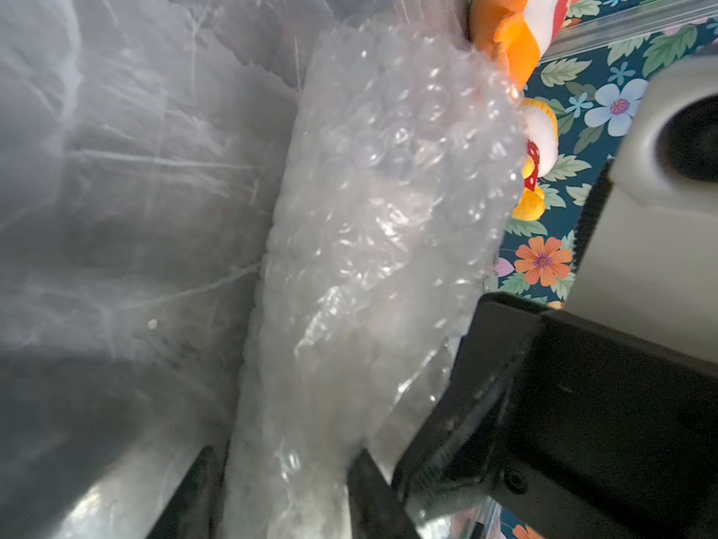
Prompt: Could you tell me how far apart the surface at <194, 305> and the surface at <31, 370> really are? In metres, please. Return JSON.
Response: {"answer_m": 0.044}

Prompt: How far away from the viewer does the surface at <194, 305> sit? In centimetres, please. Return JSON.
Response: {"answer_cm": 10.4}

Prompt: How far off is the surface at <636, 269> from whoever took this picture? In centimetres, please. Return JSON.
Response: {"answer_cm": 12.1}

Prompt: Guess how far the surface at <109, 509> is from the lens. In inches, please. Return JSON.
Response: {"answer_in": 3.3}

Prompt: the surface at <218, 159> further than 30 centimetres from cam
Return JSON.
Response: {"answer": false}

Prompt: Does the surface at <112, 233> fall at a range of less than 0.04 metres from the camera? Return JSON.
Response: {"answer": false}

